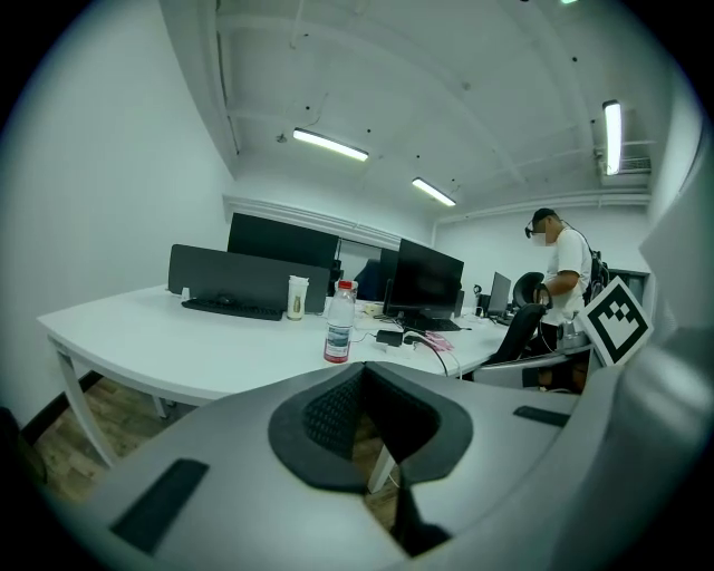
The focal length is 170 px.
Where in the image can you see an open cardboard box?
I can't spot any open cardboard box.

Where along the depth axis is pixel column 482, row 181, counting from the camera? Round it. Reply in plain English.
Somewhere near 9 feet.

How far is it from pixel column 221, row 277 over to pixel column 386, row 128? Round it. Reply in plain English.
approx 10 feet

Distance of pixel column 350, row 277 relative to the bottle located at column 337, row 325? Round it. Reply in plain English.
Estimated: 12 feet.

